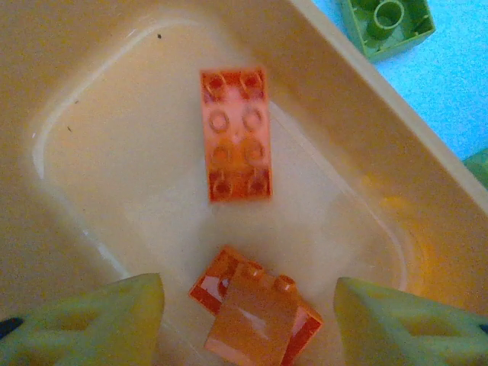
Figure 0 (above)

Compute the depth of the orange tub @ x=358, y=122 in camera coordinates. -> roughly 128 millimeters
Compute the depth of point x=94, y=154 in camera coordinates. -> roughly 166 millimeters
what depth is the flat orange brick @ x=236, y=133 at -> roughly 140 millimeters
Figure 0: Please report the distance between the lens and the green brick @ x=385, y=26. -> roughly 147 millimeters
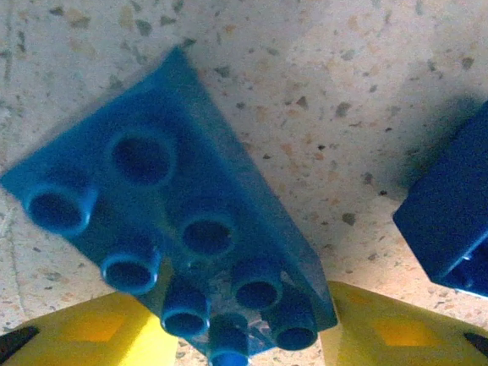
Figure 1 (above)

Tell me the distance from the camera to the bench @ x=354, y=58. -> roughly 60 millimeters
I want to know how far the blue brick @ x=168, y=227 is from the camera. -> roughly 54 millimeters
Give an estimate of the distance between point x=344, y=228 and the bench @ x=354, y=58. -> roughly 41 millimeters
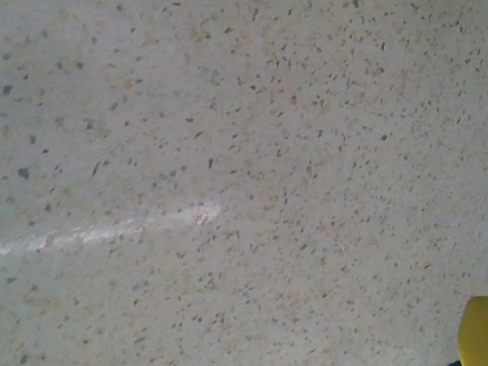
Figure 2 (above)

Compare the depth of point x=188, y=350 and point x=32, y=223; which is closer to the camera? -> point x=32, y=223
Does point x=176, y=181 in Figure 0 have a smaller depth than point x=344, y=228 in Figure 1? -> no
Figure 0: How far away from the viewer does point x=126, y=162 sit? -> roughly 165 millimeters
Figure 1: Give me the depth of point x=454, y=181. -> roughly 62 millimeters
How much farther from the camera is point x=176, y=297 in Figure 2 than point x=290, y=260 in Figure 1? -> 154 millimeters
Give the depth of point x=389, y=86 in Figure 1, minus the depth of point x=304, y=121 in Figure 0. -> -96 millimeters
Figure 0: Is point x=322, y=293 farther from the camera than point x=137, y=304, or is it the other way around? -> point x=322, y=293
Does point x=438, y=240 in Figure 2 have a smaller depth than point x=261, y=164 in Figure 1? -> no
